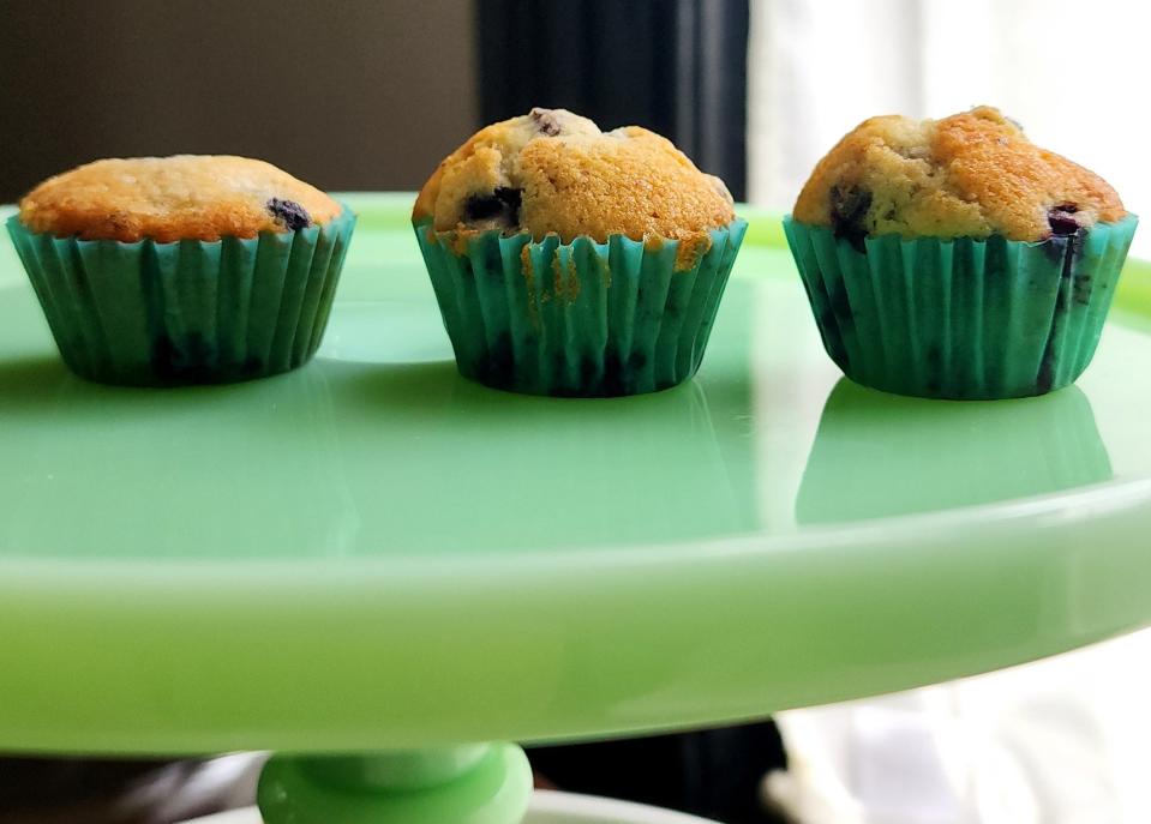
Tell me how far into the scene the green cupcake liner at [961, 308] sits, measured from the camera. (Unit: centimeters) Looks like 32.8 centimeters.
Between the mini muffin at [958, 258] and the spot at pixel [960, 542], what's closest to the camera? Should be the spot at pixel [960, 542].
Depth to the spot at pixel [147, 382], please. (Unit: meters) 0.330 meters.
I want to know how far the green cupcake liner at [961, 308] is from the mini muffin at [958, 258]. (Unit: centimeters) Looks like 0.9 centimeters.
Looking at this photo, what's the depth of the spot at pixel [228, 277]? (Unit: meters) Looks like 0.335 meters.
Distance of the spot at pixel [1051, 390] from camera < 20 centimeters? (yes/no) No
